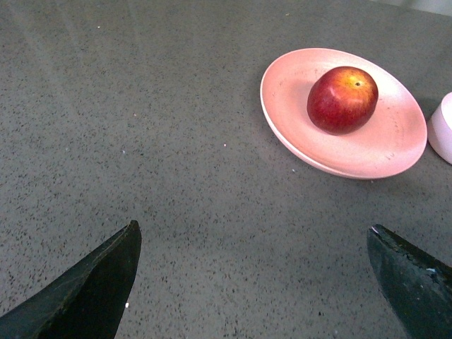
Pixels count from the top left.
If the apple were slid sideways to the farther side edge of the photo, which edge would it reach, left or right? left
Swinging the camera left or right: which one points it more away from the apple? left
